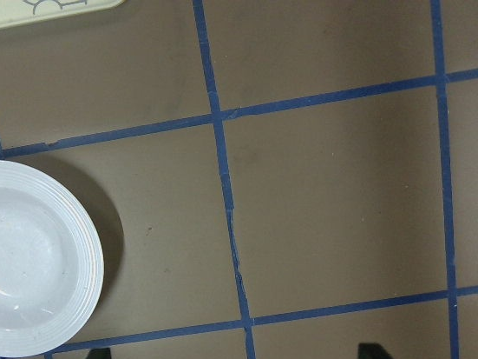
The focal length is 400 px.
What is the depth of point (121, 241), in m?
0.462
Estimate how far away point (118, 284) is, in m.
0.471
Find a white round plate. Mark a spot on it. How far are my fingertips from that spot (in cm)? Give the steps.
Where the fingertips would meet: pixel (232, 357), depth ≈ 16.0 cm
White round plate: pixel (14, 264), depth ≈ 46.4 cm
Forward = object depth − fingertip depth = 46.4 − 16.0 = 30.4 cm
Right of the fingertips ≈ -23.2 cm
Down from the fingertips ≈ 0.8 cm
Total distance = √(forward² + right² + down²) = √(30.4² + (-23.2)² + 0.8²) = 38.2 cm
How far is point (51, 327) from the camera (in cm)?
45.5
